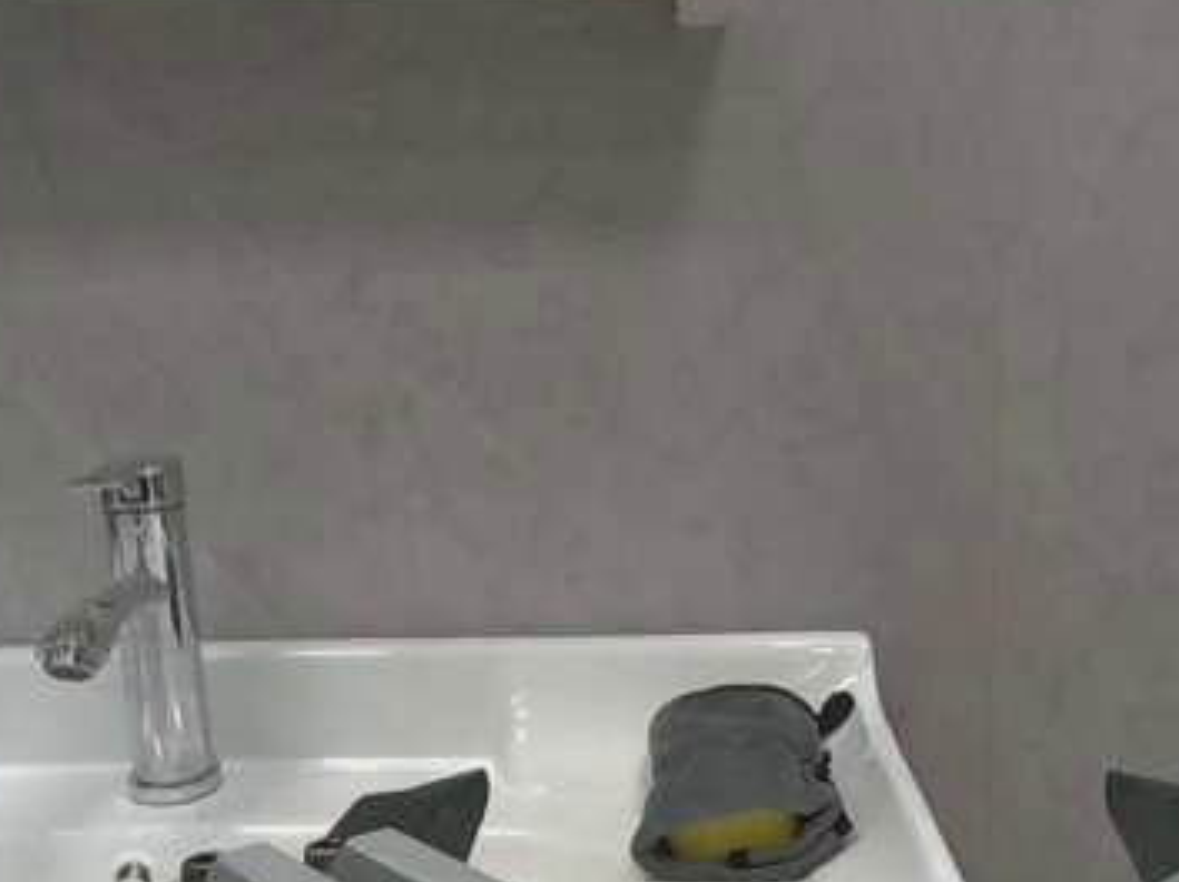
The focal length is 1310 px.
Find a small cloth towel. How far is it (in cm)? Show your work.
Position in the image: (733, 753)
Opposite edges: (652, 783), (833, 783)
Apparent size = 833 - 652 = 181 px
True size ≈ 8.9 cm
Distance = focal length × true size / apparent size = 1310 × 8.9 / 181 = 64.4 cm
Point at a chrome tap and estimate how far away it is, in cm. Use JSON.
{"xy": [138, 613], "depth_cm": 69.4}
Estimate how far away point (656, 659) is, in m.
0.79
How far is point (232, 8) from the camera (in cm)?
74.2
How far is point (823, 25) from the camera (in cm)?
76.5
